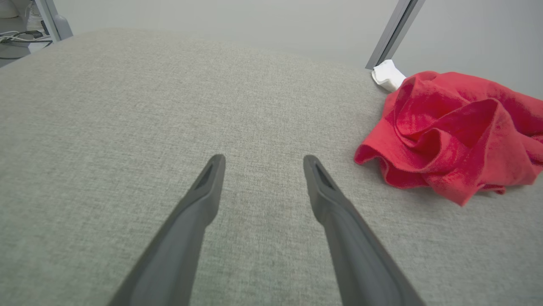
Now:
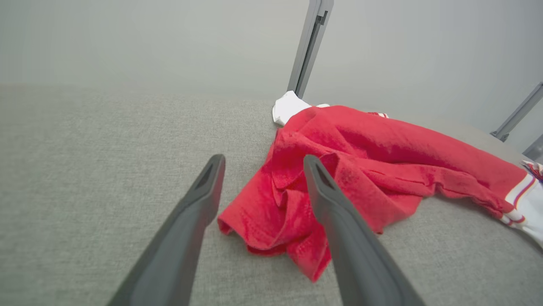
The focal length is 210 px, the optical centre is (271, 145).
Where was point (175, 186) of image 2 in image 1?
[306, 120]
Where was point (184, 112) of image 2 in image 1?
[292, 65]
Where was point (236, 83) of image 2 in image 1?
[315, 52]
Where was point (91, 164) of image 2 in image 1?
[234, 92]
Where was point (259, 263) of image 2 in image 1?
[391, 191]
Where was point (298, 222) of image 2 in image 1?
[450, 154]
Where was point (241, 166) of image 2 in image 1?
[357, 115]
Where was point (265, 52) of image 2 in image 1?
[353, 22]
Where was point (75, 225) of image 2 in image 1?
[237, 133]
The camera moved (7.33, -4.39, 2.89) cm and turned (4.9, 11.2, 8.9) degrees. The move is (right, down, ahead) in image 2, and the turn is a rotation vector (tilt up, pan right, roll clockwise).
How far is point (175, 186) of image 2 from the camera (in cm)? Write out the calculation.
Same point in image 1: (306, 120)
Lens distortion: small
Corrected for the turn = (306, 120) rotated by (-4.9, -11.2, -8.9) degrees = (262, 136)
Parallax in x = 262 - 175 = 87 px
Pixels from centre = 262 - 271 = -9 px
Depth = (focal length * move right - pixels from centre * move ahead) / parallax = (210 * 7.33 - (-9) * 2.89) / 87 = (1539.3 - (-26.01)) / 87 = 1565.31 / 87 = 18.0 cm
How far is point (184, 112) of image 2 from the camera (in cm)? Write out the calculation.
Same point in image 1: (292, 65)
Lens distortion: small
Corrected for the turn = (292, 65) rotated by (-4.9, -11.2, -8.9) degrees = (240, 86)
Parallax in x = 240 - 184 = 56 px
Pixels from centre = 240 - 271 = -31 px
Depth = (focal length * move right - pixels from centre * move ahead) / parallax = (210 * 7.33 - (-31) * 2.89) / 56 = (1539.3 - (-89.59)) / 56 = 1628.89 / 56 = 29.1 cm
